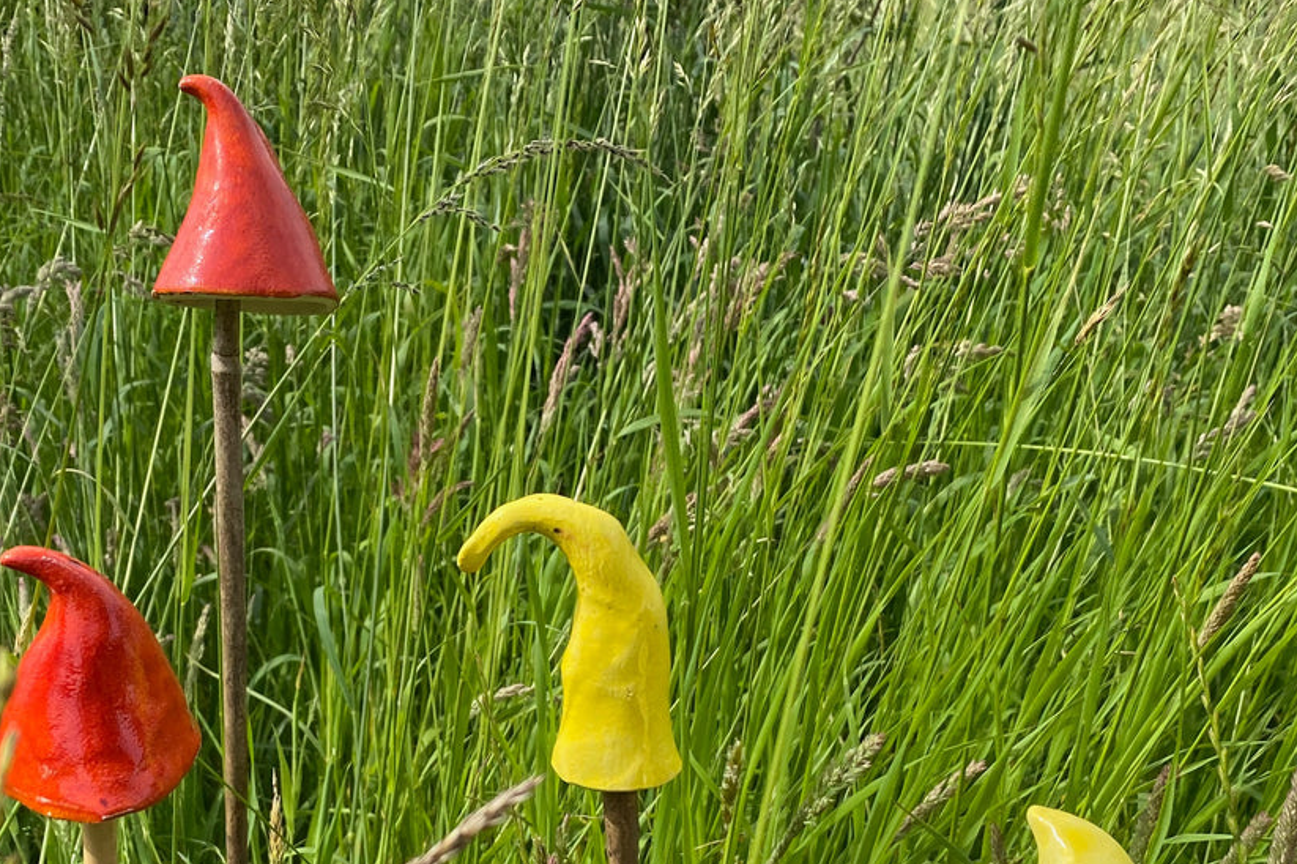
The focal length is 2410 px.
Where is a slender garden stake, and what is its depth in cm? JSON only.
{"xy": [237, 276], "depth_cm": 89.1}
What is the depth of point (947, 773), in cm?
128.2
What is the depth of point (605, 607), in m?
0.785
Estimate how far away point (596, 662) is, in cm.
78.9
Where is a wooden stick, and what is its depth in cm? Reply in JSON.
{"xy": [240, 822], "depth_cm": 98.2}
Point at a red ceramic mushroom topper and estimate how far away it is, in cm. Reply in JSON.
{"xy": [89, 703], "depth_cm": 81.6}
